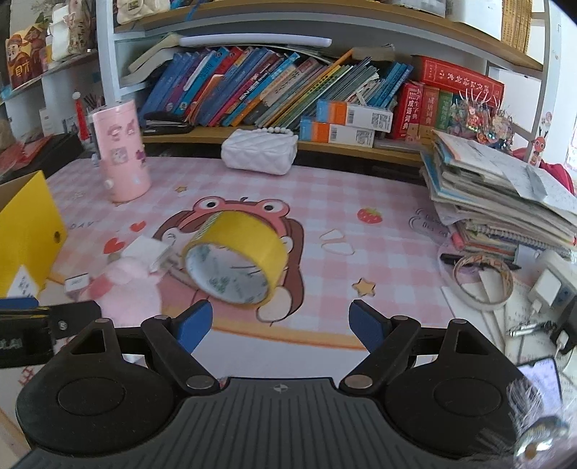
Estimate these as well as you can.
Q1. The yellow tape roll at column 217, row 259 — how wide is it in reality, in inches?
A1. 3.1

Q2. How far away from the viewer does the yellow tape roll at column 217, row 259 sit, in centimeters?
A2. 28.3

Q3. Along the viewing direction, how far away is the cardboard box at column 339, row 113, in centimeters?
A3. 45.3

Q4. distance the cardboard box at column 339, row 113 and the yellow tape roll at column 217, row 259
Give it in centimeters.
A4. 35.6

